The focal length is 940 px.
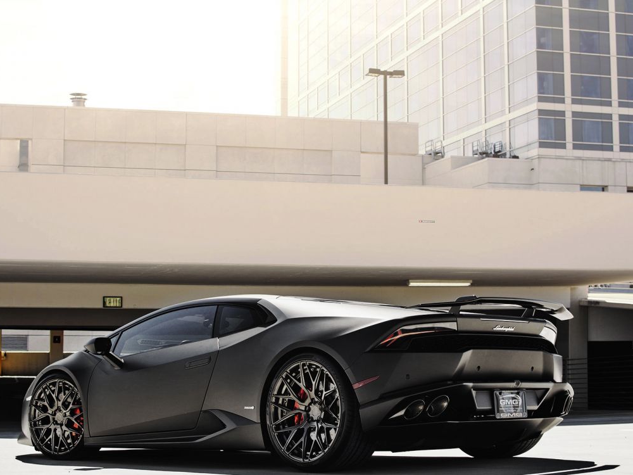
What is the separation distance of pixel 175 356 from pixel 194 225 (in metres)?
7.90

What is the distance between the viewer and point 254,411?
242 inches

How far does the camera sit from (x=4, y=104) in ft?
102

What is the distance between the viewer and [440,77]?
2367 inches

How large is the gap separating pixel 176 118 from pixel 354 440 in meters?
27.0

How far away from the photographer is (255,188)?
1475 cm

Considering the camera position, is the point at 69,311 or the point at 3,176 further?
the point at 69,311

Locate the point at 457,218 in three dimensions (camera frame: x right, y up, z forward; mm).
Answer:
(2318, 318, 15537)

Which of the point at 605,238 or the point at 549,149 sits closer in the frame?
the point at 605,238

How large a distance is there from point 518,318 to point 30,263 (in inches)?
391

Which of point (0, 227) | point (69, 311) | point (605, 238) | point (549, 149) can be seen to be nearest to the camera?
point (0, 227)

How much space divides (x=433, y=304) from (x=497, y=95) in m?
49.7

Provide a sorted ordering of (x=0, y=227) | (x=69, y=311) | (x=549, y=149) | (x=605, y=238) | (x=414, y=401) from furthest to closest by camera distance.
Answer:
(x=549, y=149) → (x=69, y=311) → (x=605, y=238) → (x=0, y=227) → (x=414, y=401)

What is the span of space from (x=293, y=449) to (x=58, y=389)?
2404mm

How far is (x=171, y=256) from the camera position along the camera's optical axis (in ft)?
47.4

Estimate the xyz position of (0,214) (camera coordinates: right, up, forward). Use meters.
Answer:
(-4.65, 0.34, 13.80)

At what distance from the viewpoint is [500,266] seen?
51.8ft

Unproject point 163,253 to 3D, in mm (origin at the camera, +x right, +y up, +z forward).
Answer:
(-2339, -237, 14387)

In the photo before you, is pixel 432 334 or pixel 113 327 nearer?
pixel 432 334

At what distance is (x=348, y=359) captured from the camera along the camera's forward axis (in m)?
5.74

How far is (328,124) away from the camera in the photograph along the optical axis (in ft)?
108

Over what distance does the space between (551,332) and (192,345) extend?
2.50 metres

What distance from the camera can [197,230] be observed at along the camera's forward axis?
1449 centimetres
